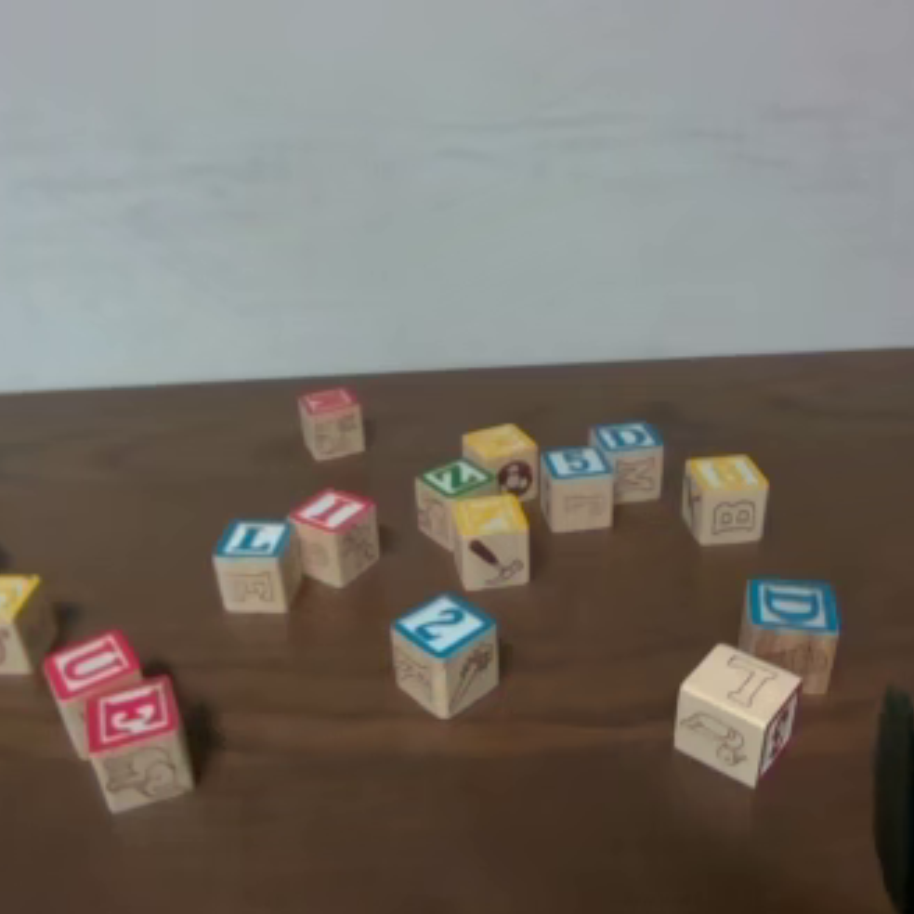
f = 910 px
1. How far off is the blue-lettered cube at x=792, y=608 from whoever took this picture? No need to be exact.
33 centimeters
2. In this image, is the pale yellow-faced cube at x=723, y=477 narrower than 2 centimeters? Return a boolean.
false
